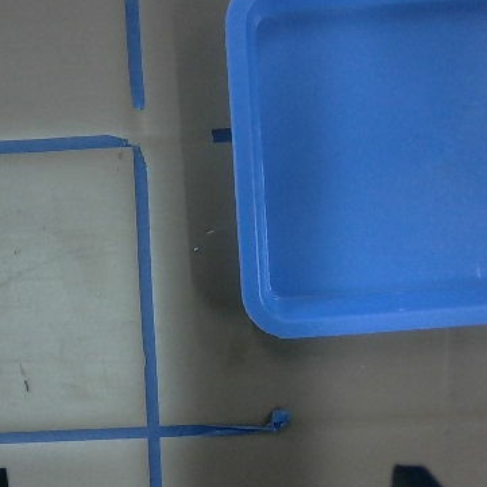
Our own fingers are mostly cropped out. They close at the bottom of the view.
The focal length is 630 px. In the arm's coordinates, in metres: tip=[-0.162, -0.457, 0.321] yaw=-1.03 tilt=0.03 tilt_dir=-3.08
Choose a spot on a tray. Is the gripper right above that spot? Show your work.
Tray: pixel (408, 88)
Where the gripper would land: (178, 263)
Offset right in the picture ≈ 0.173 m
Offset up in the picture ≈ 0.131 m
Picture right, in the arm's axes = (cos(yaw), sin(yaw)) = (cos(-1.03), sin(-1.03)) = (0.515, -0.857)
Picture up, in the arm's axes = (-sin(yaw), cos(yaw)) = (0.857, 0.515)
Move = offset right · picture right + offset up · picture up = 0.173 · (0.515, -0.857) + 0.131 · (0.857, 0.515) = (0.201, -0.081) m
Goal = tip + move = (-0.162, -0.457) + (0.201, -0.081) = (0.039, -0.538) m
Distance to move = √(0.201² + (-0.081)²) = 0.217 m
Lined up (within 0.02 m)? 0.217 ≥ 0.02, so no
